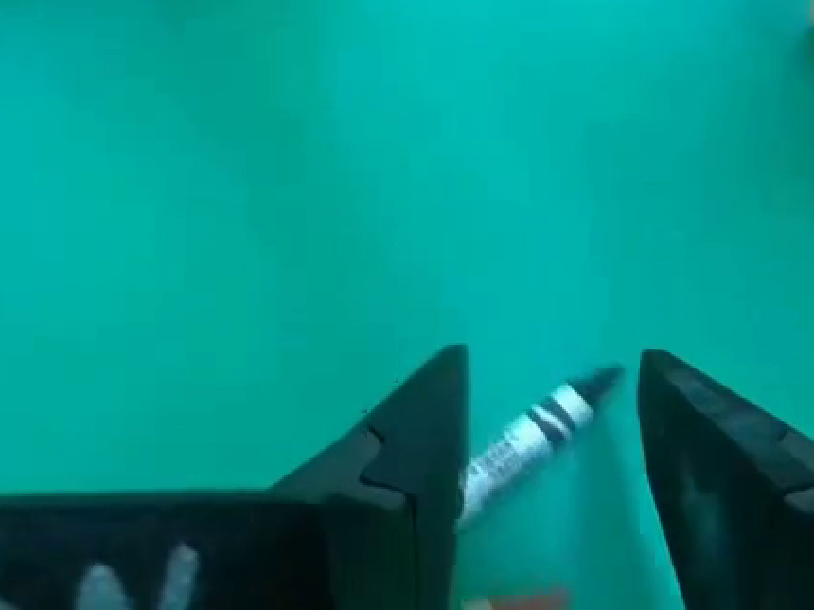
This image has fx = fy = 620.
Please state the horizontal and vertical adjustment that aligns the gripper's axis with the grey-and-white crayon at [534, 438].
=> left 2 mm, then down 18 mm
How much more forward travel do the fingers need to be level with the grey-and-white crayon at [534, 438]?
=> ~6 mm
